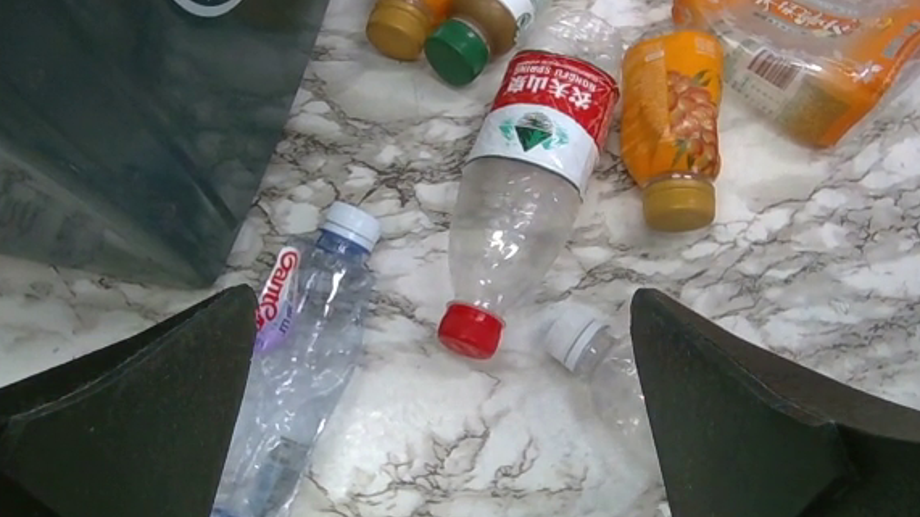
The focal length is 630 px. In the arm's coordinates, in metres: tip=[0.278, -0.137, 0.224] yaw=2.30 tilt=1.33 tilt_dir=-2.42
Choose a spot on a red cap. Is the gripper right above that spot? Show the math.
Red cap: at (471, 332)
Going straight down, the gripper lands at: (445, 433)
Offset right in the picture ≈ 0.012 m
Offset up in the picture ≈ 0.042 m
Picture right, in the arm's axes = (cos(yaw), sin(yaw)) = (cos(2.30), sin(2.30)) = (-0.666, 0.746)
Picture up, in the arm's axes = (-sin(yaw), cos(yaw)) = (-0.746, -0.666)
Move = offset right × picture right + offset up × picture up = 0.012 × (-0.666, 0.746) + 0.042 × (-0.746, -0.666) = (-0.039, -0.019) m
New position = tip + move = (0.278, -0.137) + (-0.039, -0.019) = (0.239, -0.156) m
Distance to move = √((-0.039)² + (-0.019)²) = 0.043 m
Lined up (within 0.02 m)? 0.043 ≥ 0.02, so no
